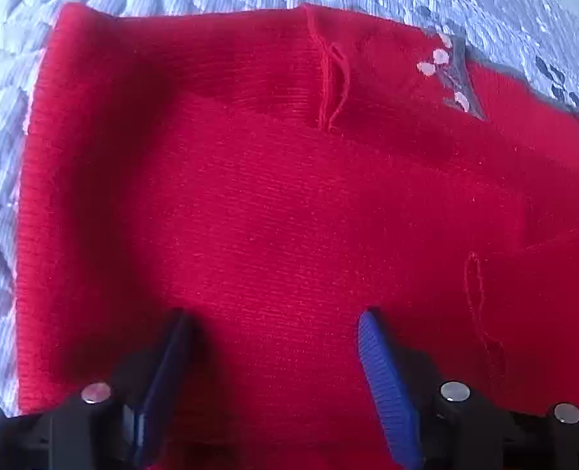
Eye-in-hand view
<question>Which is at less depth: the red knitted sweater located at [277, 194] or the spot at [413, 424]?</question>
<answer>The spot at [413, 424].</answer>
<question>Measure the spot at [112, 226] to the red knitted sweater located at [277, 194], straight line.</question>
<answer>2.1 inches.</answer>
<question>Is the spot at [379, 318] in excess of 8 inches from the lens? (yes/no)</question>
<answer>No.</answer>
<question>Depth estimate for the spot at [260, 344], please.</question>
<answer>4.6 inches.</answer>
